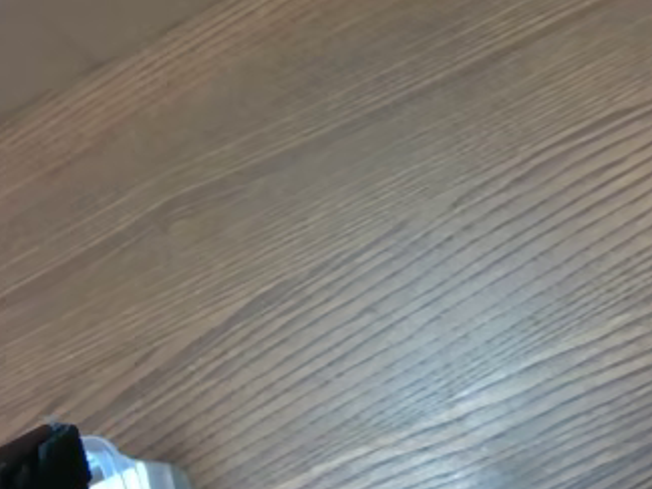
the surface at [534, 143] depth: 43.0 cm
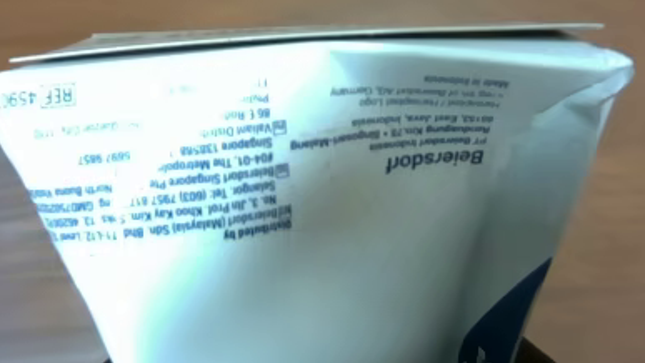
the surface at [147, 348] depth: 7.0 cm
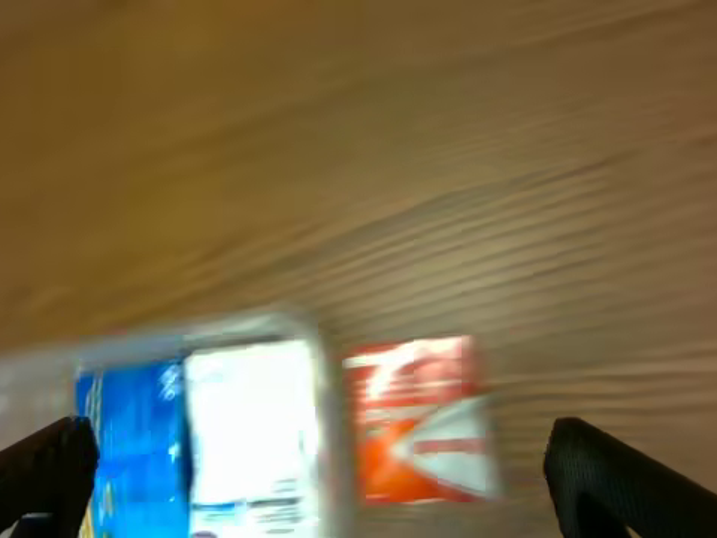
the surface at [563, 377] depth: 29.2 cm
